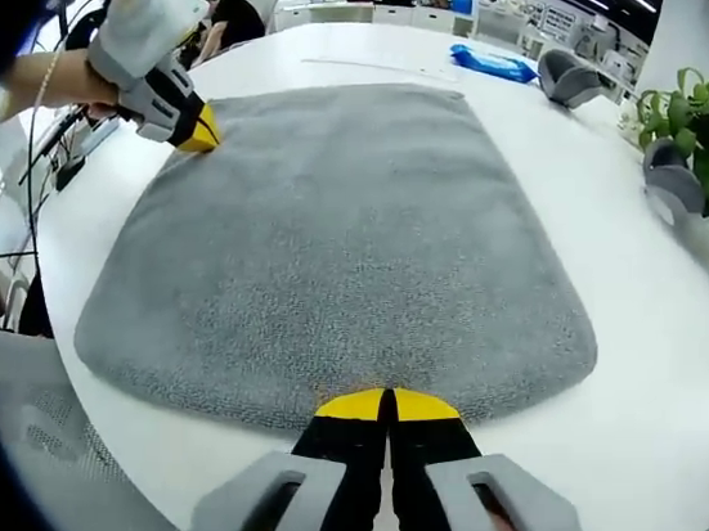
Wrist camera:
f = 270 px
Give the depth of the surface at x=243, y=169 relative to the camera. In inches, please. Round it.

Approximately 8 inches.

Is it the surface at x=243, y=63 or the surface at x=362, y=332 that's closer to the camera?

Going with the surface at x=362, y=332.

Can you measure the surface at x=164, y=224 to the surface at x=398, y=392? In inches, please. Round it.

Straight line: 8 inches.

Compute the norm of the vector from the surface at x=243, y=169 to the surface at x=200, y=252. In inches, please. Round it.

It's about 3 inches.

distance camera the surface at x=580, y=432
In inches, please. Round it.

It's roughly 4 inches from the lens.

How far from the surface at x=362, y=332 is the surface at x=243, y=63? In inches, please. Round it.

Estimated: 25 inches.

